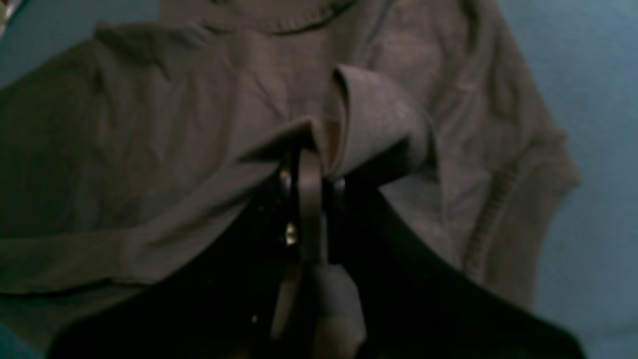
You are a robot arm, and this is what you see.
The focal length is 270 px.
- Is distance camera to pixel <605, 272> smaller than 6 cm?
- No
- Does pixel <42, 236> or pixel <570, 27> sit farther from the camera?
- Pixel <42, 236>
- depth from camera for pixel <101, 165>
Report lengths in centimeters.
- 22.5 cm
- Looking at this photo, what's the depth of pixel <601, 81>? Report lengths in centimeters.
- 13.9 cm
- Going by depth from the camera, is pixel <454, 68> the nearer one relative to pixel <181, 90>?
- Yes
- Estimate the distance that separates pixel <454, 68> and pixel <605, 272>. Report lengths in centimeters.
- 12.6 cm
